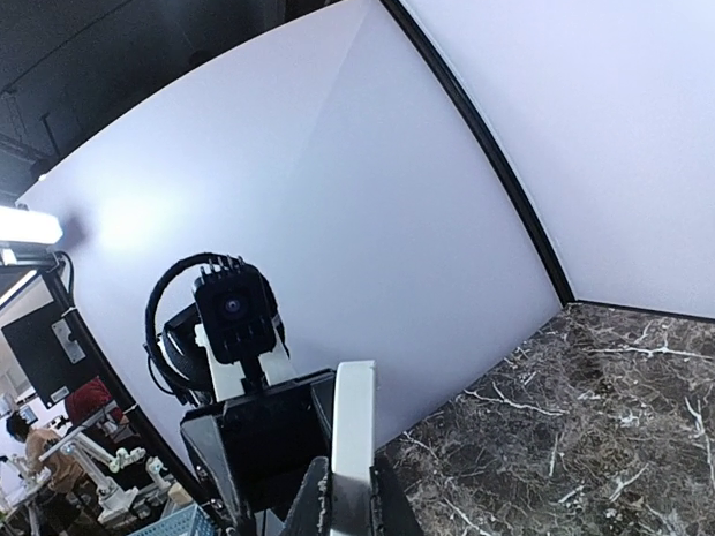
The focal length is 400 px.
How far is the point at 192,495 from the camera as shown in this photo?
29.88 inches

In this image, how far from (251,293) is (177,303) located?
2.007ft

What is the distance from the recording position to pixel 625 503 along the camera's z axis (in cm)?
34.3

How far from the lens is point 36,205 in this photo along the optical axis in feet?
2.27

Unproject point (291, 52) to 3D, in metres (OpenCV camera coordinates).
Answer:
(-0.149, -0.493, 0.803)

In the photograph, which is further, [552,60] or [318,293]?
[318,293]

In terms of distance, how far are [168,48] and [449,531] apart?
3559 millimetres

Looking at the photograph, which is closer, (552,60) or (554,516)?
(554,516)

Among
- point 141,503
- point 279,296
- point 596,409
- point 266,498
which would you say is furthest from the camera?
point 141,503

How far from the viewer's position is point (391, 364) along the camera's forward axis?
0.85 meters

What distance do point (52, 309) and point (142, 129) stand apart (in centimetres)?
51.2

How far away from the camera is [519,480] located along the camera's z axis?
1.621 ft

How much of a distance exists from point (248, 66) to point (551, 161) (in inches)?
27.18

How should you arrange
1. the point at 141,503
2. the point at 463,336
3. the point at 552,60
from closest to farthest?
1. the point at 552,60
2. the point at 463,336
3. the point at 141,503

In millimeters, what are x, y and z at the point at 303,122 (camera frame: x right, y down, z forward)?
(-115, -314, 809)

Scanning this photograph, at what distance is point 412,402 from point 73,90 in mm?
3344

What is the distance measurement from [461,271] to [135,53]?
3.13 metres

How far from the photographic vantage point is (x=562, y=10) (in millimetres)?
485

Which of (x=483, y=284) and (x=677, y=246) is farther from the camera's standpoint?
(x=483, y=284)

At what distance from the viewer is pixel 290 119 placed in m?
0.80

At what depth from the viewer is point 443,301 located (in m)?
0.88

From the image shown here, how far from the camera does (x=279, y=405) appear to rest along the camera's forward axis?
0.21m

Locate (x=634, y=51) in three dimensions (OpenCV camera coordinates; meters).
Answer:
(0.405, -0.315, 0.418)
